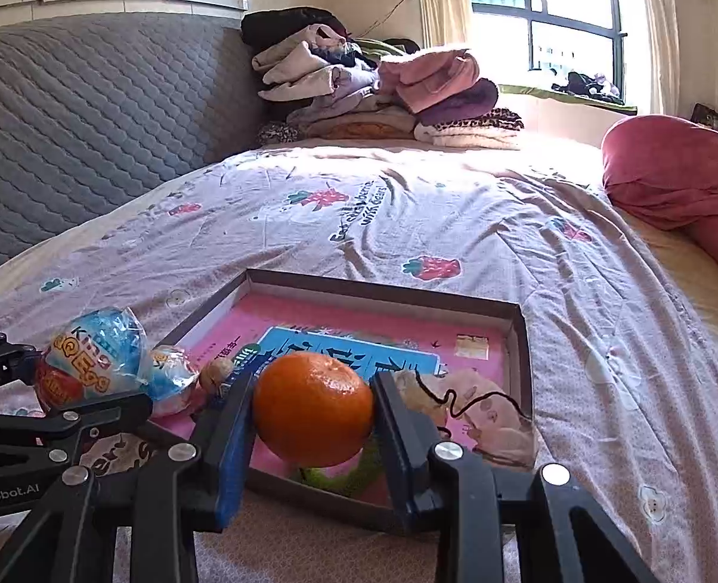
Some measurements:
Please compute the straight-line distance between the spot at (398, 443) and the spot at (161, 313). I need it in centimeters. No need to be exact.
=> Around 37 centimeters.
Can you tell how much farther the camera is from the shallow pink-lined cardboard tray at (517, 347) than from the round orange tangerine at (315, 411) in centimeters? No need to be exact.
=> The gap is 21 centimeters.
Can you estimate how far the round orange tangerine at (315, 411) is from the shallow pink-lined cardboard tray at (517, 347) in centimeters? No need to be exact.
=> Close to 26 centimeters.
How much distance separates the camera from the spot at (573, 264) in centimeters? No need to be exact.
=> Estimated at 45 centimeters.
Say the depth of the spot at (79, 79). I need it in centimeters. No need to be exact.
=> It's 60 centimeters away.
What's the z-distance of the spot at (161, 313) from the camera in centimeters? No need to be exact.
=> About 37 centimeters from the camera.
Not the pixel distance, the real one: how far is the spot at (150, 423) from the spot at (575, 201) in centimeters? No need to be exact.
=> About 76 centimeters apart.
